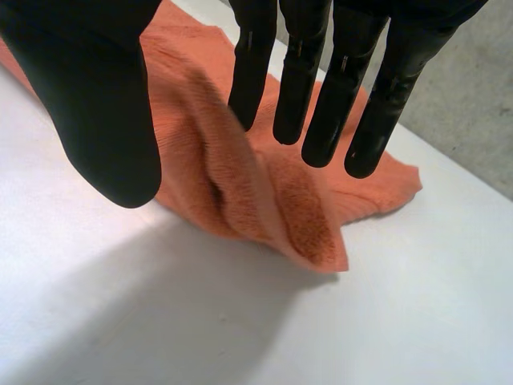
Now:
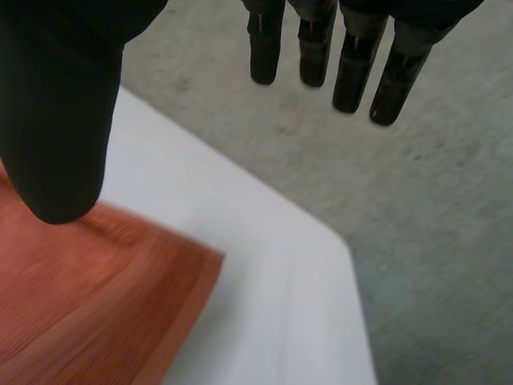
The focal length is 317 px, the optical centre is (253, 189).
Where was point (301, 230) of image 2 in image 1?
out of view
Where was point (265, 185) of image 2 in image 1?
[471, 174]
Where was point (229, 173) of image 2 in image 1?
[434, 158]
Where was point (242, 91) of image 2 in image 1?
[458, 66]
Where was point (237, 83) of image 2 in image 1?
[453, 58]
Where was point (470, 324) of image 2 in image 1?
out of view
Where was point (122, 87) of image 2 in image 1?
[321, 70]
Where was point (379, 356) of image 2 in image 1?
out of view
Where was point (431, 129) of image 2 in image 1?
out of view
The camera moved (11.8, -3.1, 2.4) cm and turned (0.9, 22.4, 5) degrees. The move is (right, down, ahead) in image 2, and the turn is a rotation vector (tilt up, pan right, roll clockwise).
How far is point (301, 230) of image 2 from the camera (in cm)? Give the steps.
Same point in image 1: out of view, so can't triangulate
Estimated depth ≈ 55.4 cm
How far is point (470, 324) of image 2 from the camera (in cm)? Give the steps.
Same point in image 1: out of view, so can't triangulate
Estimated depth ≈ 68.3 cm
